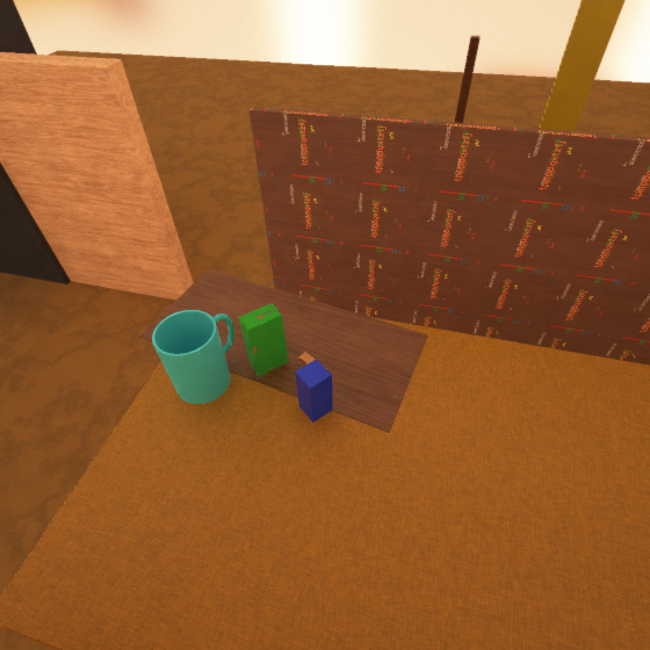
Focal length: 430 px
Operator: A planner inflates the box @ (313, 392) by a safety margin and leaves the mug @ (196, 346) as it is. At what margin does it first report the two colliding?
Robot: Approx. 131 mm.
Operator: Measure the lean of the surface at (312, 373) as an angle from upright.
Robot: Approx. 90 deg.
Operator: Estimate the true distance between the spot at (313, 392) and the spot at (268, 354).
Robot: Approx. 136 mm.
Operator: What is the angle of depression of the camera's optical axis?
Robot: Approx. 46 deg.
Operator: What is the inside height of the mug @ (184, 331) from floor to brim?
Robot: Approx. 126 mm.
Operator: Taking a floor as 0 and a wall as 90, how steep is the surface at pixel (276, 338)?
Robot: Approx. 90 deg.
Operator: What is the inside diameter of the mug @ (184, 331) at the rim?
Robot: Approx. 89 mm.
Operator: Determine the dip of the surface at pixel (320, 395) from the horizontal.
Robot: Approx. 90 deg.
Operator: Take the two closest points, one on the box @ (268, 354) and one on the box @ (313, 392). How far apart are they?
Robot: Approx. 90 mm.
